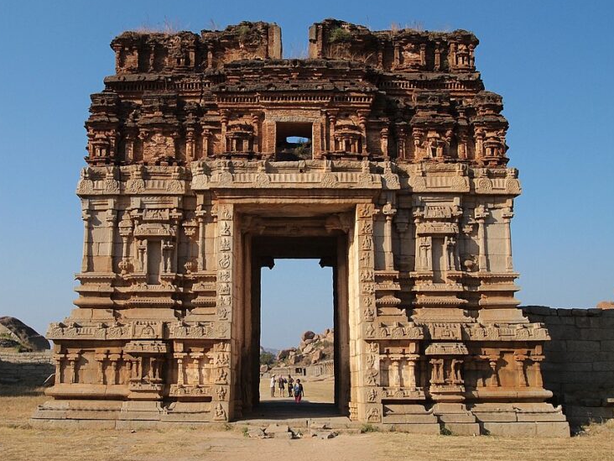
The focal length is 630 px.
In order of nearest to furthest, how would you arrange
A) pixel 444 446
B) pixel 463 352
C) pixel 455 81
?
1. pixel 444 446
2. pixel 463 352
3. pixel 455 81

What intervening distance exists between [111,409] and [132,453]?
370cm

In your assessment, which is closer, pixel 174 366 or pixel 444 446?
pixel 444 446

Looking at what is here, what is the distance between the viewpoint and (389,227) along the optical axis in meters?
15.9

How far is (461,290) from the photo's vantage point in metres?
15.7

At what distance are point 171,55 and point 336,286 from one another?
8618 millimetres

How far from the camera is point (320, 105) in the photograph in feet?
55.9

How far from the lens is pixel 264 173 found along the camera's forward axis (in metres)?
15.7

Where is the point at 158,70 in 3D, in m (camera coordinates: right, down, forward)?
(-4.35, -4.67, 18.46)

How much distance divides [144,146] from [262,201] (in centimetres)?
396

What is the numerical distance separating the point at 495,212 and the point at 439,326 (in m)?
3.65

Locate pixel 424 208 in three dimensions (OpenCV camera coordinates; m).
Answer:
(2.99, -0.56, 16.25)

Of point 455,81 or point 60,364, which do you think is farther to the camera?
point 455,81

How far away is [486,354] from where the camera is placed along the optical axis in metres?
15.1

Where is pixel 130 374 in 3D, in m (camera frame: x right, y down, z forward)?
(-4.18, 3.41, 14.67)

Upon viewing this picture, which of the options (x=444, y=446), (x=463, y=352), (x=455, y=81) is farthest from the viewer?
(x=455, y=81)

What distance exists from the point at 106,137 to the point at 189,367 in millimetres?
6693

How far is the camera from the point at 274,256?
22.0 meters

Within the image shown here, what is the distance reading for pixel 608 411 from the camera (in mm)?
16497

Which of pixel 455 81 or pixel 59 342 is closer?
pixel 59 342

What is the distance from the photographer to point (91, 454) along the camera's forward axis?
35.9 ft

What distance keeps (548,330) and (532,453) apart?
272 inches

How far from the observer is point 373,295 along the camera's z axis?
15296 mm
